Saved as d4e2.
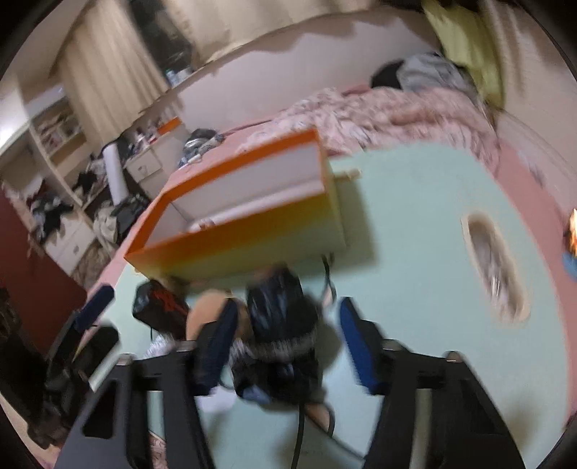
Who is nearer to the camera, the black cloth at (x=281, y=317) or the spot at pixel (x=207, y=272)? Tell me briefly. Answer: The black cloth at (x=281, y=317) is the nearer one.
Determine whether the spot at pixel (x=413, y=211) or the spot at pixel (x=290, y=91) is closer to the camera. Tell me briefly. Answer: Should be the spot at pixel (x=413, y=211).
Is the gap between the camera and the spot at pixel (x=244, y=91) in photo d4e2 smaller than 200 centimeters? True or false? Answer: true
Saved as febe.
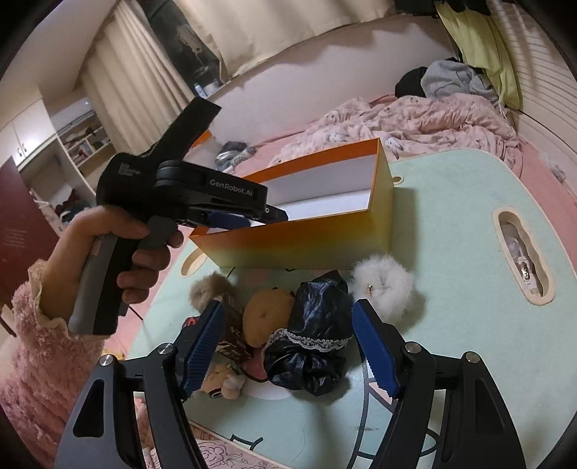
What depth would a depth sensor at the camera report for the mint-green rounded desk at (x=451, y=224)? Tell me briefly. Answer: Around 18.1 centimeters.
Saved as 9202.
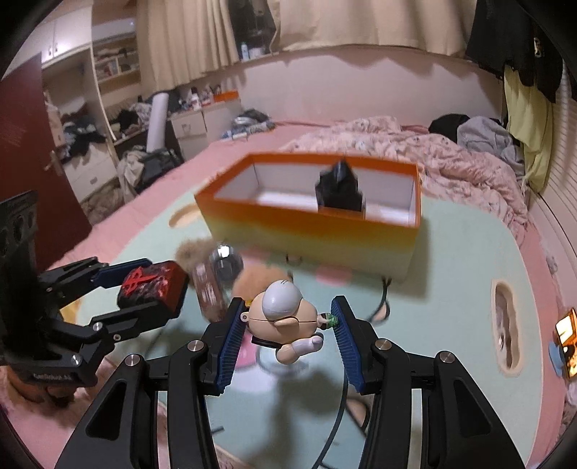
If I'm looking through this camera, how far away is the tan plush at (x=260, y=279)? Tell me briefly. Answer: 17.7 centimeters from the camera.
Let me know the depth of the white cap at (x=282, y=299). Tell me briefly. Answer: Roughly 10.1 centimeters from the viewpoint.
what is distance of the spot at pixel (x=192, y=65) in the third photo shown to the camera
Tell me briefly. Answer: Looks like 125.1 centimeters.
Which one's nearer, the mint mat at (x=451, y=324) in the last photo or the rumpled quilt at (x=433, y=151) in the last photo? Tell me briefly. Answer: That's the mint mat.
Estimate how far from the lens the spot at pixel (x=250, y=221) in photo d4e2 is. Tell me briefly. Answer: Roughly 16.5 centimeters from the viewpoint.
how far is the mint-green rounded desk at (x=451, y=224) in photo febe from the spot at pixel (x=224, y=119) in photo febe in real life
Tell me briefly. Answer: Close to 156.0 centimeters.
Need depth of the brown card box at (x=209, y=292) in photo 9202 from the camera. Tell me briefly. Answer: Close to 16.7 centimeters.
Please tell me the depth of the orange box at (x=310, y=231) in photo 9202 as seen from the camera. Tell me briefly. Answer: It's 19.9 centimeters away.
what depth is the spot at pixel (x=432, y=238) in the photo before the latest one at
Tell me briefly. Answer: Depth: 18.3 centimeters.
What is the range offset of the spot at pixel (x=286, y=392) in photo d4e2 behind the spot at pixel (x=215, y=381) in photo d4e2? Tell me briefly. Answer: About 4.1 centimeters.
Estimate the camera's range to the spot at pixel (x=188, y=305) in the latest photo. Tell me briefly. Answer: The depth is 20.8 centimeters.
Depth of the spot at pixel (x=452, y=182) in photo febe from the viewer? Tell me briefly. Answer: Roughly 21.8 centimeters from the viewpoint.
